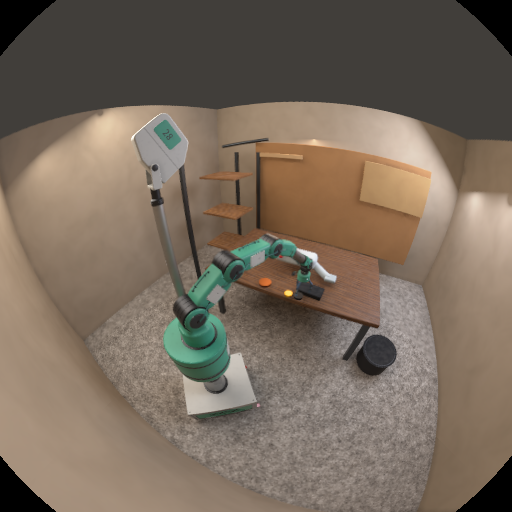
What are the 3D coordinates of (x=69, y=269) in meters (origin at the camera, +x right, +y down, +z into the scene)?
(-2.138, 0.155, 1.514)

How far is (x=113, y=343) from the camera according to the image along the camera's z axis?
71.22 inches

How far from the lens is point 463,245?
150.5 cm

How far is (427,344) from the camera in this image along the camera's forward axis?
1.668 m

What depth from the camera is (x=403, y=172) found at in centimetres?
181.1

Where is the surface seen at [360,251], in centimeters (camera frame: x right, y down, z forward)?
(158.5, -6.8, 267.9)

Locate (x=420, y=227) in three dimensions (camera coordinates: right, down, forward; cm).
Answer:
(255.3, -44.2, 226.0)

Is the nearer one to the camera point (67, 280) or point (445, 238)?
point (67, 280)

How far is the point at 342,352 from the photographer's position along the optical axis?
5.994ft

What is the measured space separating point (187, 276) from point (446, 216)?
4236 millimetres

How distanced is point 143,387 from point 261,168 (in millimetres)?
3239

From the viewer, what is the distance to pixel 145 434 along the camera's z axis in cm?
78.1

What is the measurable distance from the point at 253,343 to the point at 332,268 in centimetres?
117.1

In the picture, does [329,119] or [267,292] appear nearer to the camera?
[267,292]

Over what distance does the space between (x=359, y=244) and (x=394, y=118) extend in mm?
1974

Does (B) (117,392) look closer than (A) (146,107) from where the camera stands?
Yes

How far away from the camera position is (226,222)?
409.9 centimetres

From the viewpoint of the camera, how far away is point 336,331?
207.6 cm

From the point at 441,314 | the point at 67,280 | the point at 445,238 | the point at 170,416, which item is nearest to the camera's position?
the point at 170,416

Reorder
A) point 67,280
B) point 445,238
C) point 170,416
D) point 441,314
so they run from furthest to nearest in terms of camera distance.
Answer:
1. point 445,238
2. point 441,314
3. point 67,280
4. point 170,416

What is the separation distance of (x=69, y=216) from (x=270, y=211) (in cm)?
284.4

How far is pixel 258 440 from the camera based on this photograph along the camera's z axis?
3.646 feet

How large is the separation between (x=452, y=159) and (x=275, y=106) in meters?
2.825
